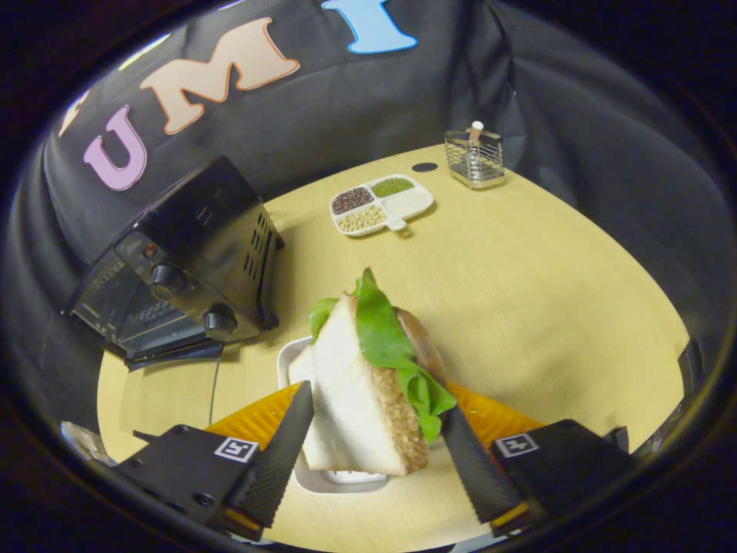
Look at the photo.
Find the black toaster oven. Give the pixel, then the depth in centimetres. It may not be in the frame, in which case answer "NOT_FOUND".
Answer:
200,246, 19.4 cm
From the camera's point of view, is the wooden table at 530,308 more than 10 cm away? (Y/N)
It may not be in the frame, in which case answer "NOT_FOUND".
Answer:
Y.
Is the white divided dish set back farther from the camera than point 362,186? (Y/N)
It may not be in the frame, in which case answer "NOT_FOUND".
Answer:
N.
